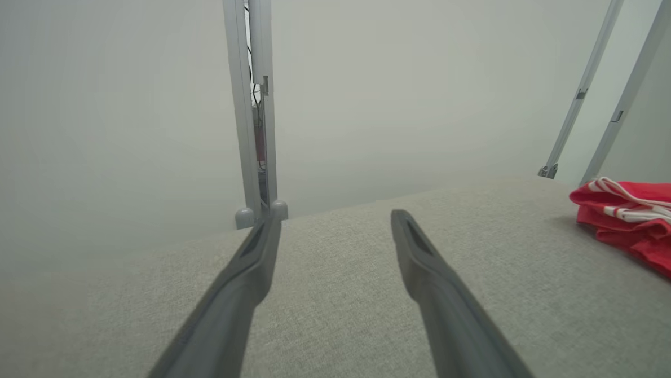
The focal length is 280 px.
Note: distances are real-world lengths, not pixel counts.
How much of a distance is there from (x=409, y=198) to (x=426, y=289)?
36.1cm

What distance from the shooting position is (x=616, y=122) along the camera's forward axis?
754 mm

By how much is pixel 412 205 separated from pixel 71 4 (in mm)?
541

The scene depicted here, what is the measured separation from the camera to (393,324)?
199 millimetres

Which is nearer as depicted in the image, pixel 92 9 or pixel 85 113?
pixel 92 9

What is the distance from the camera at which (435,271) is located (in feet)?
0.246

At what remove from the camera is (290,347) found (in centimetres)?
18.1

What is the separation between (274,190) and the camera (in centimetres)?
62.2

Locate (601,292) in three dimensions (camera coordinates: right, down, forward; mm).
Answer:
(244, 95, 234)

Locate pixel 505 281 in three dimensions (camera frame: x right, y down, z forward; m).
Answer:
(0.156, 0.085, 0.243)

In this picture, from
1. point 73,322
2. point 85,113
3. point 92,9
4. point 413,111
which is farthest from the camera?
point 413,111

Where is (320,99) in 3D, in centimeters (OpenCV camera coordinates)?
(-3.0, -18.3, 56.9)

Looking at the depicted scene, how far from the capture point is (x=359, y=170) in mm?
683

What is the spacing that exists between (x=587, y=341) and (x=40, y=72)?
0.686 m

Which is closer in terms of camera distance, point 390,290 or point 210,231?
point 390,290

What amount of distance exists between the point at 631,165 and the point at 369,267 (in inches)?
37.69

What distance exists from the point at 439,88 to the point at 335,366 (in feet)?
2.173

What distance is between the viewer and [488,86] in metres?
0.720

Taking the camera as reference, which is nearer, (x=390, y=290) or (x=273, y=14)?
(x=390, y=290)

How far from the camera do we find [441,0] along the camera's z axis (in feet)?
1.892

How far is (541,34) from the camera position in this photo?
708 mm

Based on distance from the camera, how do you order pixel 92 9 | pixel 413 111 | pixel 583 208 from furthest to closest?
pixel 413 111 → pixel 92 9 → pixel 583 208

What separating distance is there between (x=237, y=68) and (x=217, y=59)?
0.107 ft
